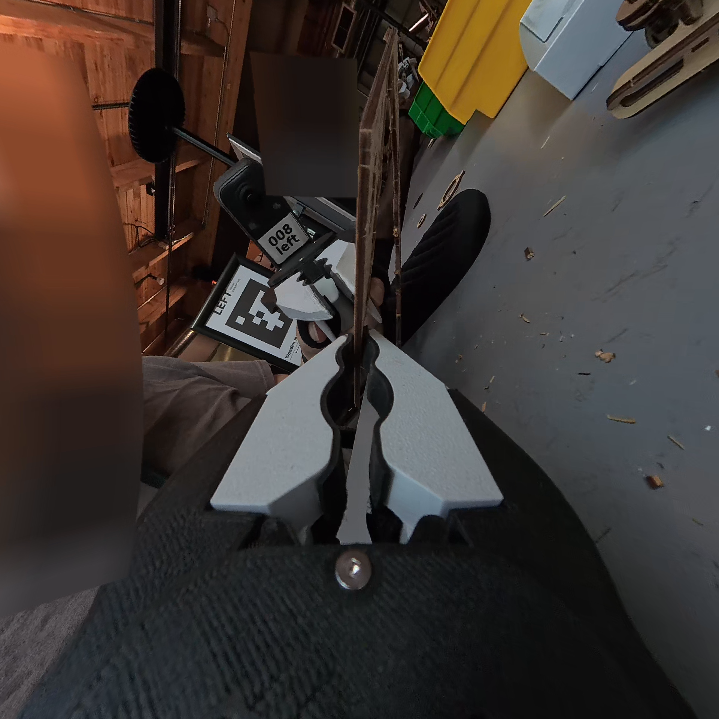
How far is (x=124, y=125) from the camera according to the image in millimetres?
3244

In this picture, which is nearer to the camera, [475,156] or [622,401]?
[622,401]

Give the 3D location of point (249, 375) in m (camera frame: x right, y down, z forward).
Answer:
(-0.161, 0.024, 0.442)

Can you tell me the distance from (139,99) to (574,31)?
186.9cm

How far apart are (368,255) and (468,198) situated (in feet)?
0.669

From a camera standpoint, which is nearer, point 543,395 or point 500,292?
point 543,395

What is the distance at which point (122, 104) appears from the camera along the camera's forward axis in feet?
10.042

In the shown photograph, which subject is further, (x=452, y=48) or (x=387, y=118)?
(x=452, y=48)

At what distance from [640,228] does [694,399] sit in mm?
71

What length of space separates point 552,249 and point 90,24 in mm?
3943

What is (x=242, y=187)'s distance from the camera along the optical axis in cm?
23.7

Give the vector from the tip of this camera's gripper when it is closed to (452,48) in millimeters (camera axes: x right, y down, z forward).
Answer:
(97, -307, 157)

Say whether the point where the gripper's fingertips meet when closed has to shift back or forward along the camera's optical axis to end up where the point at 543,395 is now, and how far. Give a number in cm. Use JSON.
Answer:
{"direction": "back", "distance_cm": 3.5}

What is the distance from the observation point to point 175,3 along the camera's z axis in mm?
2644

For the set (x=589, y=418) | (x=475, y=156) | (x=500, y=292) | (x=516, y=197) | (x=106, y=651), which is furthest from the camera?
(x=475, y=156)

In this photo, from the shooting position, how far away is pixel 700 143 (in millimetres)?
104

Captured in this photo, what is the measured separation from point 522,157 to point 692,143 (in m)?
0.150

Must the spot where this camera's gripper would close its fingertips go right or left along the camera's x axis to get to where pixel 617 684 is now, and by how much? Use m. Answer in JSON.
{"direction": "right", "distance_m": 0.035}

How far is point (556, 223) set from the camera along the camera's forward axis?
0.519ft

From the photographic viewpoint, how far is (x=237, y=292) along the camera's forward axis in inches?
31.98

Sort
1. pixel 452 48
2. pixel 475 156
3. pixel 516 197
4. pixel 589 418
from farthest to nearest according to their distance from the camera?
pixel 475 156
pixel 452 48
pixel 516 197
pixel 589 418

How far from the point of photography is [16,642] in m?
0.189

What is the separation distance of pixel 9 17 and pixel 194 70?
2.681 meters

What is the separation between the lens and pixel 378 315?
0.209 metres

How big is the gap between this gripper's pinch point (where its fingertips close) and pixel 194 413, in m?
0.269

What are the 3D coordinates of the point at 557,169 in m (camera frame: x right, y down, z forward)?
(0.118, -0.114, 0.180)

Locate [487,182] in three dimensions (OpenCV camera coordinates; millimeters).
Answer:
(119, -165, 282)
